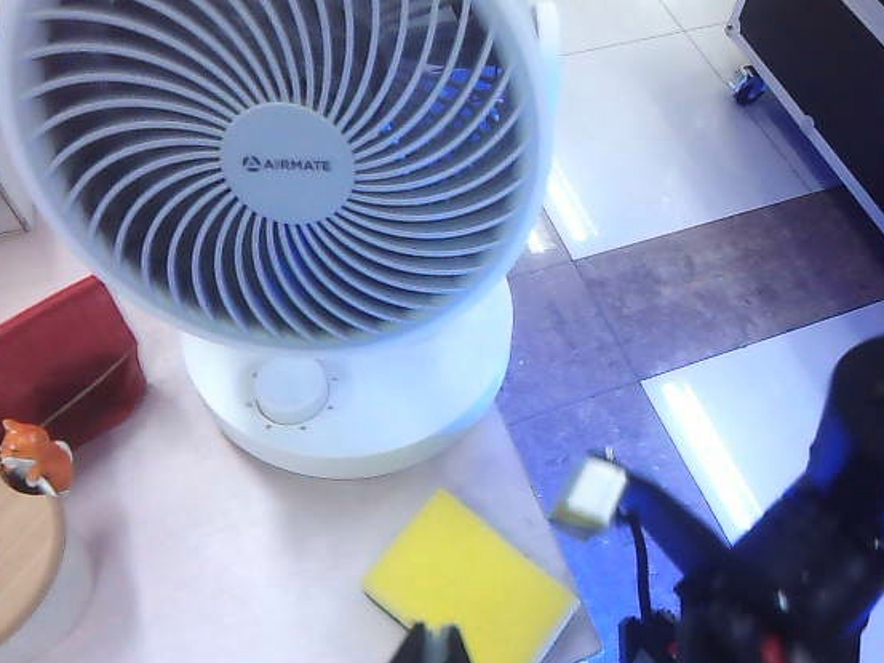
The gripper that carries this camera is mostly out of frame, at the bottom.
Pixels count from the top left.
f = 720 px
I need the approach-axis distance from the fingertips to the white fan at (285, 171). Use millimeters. It's 193 millimeters.
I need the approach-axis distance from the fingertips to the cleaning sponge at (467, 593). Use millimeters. It's 212 millimeters.
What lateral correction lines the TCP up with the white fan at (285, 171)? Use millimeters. Best guess: 72 millimeters left.
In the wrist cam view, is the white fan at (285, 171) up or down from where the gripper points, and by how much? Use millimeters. A correction of 8 millimeters up.
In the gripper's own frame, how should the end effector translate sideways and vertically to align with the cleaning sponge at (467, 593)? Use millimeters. It's 13 millimeters left and 225 millimeters down in the gripper's frame.
